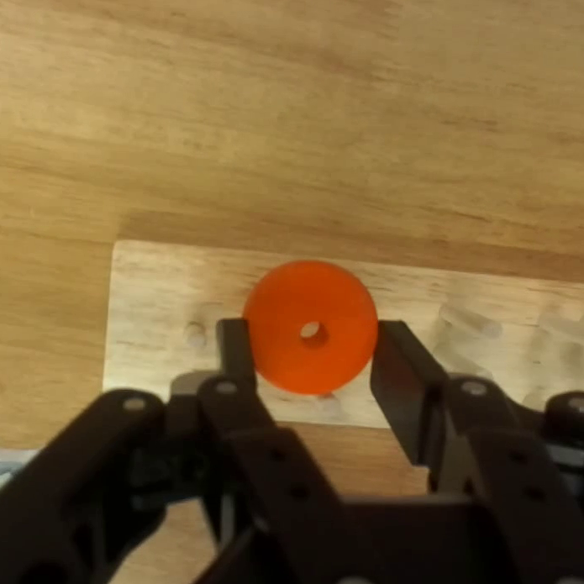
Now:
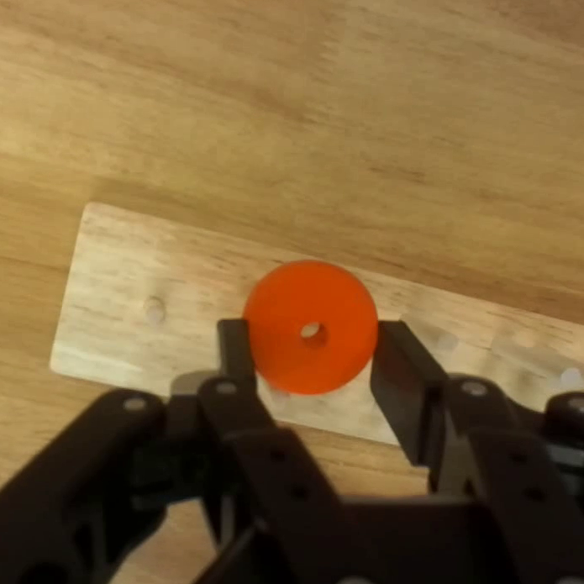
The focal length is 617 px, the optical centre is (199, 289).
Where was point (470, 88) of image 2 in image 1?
[540, 30]
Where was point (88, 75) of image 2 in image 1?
[155, 53]
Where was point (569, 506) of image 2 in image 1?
on the gripper
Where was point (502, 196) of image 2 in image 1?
[580, 137]
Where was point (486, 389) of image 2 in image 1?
on the gripper
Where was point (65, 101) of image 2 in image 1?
[135, 81]
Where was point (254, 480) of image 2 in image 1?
on the gripper
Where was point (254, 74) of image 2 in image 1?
[318, 36]
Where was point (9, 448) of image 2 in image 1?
hidden
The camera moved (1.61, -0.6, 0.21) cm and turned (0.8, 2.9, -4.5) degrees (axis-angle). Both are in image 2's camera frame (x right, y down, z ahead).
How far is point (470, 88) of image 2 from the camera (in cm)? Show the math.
Match in image 1: (540, 30)
Lens distortion: small
With the camera's turn undone = (540, 30) rotated by (-0.8, -2.9, 4.5) degrees = (517, 72)
Disparity in x = 517 − 470 = 47 px
Pixels from centre = 517 − 199 = 318 px
Depth = (focal length × move right − pixels from centre × move ahead) / disparity = (617 × 1.61 − 318 × 0.21) / 47 = (993.37 − 66.78) / 47 = 926.59 / 47 = 19.7 cm
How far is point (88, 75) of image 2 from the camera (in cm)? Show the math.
Match in image 1: (155, 53)
Lens distortion: small
With the camera's turn undone = (155, 53) rotated by (-0.8, -2.9, 4.5) degrees = (142, 58)
Disparity in x = 142 − 88 = 54 px
Pixels from centre = 142 − 199 = -57 px
Depth = (focal length × move right − pixels from centre × move ahead) / disparity = (617 × 1.61 − (-57) × 0.21) / 54 = (993.37 − (-11.97)) / 54 = 1005.34 / 54 = 18.6 cm
